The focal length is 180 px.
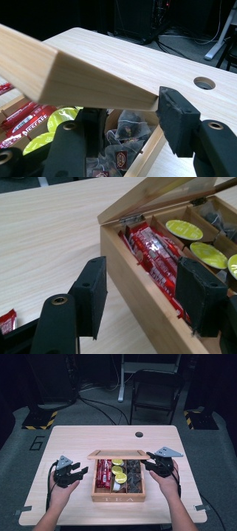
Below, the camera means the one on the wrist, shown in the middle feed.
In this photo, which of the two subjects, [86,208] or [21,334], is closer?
[21,334]

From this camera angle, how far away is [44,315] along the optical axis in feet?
0.206

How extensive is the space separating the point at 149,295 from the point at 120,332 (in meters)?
0.076

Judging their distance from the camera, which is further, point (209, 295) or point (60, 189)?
point (60, 189)

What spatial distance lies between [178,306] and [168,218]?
151mm

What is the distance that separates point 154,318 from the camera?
7.30 inches

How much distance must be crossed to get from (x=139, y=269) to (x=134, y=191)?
8.5cm

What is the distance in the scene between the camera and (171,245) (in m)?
0.221

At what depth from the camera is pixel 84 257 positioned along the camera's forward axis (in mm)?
301

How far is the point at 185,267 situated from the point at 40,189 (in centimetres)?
44.4

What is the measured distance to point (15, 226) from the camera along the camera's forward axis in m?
0.342

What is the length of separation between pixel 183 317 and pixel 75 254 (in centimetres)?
20.0

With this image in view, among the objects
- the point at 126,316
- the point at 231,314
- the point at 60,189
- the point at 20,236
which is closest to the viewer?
the point at 231,314

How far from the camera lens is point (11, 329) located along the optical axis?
211mm

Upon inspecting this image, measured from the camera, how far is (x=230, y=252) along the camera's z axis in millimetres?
239

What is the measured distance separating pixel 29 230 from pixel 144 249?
230mm

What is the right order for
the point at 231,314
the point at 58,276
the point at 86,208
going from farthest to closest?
the point at 86,208
the point at 58,276
the point at 231,314

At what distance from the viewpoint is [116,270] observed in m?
0.244

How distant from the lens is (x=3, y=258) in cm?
29.1

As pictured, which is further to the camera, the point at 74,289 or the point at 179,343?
the point at 179,343

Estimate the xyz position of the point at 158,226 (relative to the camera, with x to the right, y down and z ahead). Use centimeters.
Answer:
(5.8, -5.7, 25.3)

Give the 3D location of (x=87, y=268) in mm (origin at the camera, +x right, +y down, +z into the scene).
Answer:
(-15, 2, 92)

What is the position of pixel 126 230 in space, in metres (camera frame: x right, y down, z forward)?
(0.012, -0.048, 0.246)
